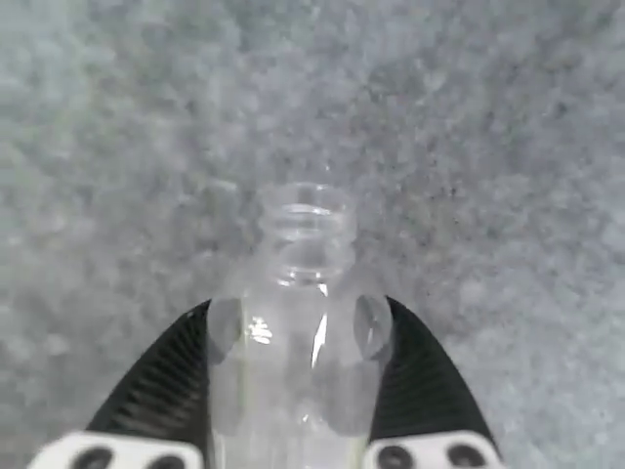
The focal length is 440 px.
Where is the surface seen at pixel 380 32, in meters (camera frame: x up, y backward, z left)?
(0.054, -0.118, -0.016)

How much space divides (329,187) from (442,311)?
0.058 m

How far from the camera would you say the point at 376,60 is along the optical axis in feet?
0.392

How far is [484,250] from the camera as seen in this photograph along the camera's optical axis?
141mm

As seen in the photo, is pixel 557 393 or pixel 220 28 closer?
pixel 220 28

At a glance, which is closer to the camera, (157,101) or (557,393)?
(157,101)

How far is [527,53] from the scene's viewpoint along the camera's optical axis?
4.83 inches

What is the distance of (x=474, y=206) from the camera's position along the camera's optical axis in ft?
0.445

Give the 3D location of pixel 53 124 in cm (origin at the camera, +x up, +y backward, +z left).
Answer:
(2.9, -11.8, 7.1)

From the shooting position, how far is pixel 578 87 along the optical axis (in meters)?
0.127

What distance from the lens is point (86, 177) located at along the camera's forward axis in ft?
0.403

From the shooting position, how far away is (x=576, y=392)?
16.3 centimetres

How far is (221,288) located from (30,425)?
0.272ft

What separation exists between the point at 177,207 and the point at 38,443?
3.89 inches

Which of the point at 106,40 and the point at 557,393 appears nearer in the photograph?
the point at 106,40

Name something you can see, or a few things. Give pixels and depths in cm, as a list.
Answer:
- open-necked bottle (302,244): 12.3 cm

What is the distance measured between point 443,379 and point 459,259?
55 mm

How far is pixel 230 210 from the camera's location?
12.9 centimetres
